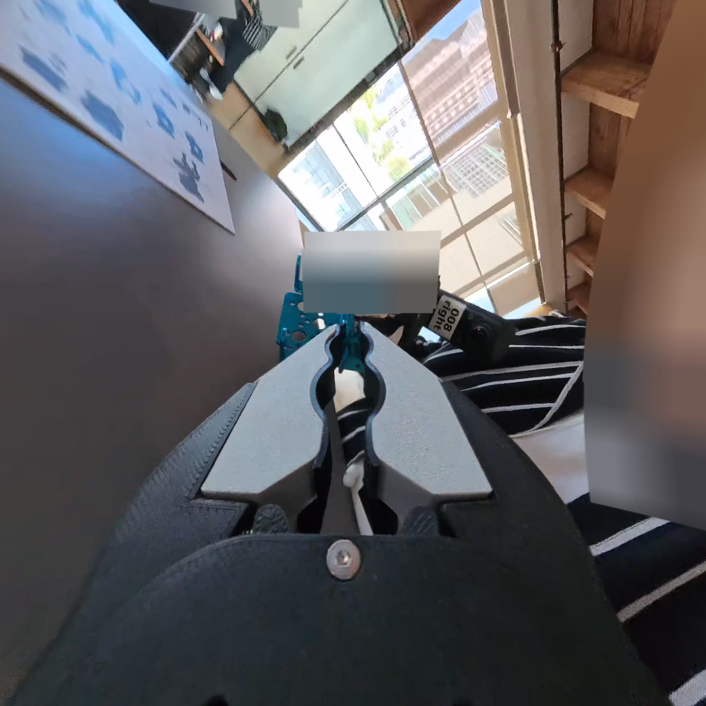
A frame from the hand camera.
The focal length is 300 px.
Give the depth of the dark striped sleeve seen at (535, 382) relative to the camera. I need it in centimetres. 28.3 cm
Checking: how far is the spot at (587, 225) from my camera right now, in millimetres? 4307 mm
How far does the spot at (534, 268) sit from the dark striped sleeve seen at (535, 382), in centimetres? 571.6 cm
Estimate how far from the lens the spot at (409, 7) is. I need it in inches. 90.3 in
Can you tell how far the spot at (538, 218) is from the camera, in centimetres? 406.2 cm
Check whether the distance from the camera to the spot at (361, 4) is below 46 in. no
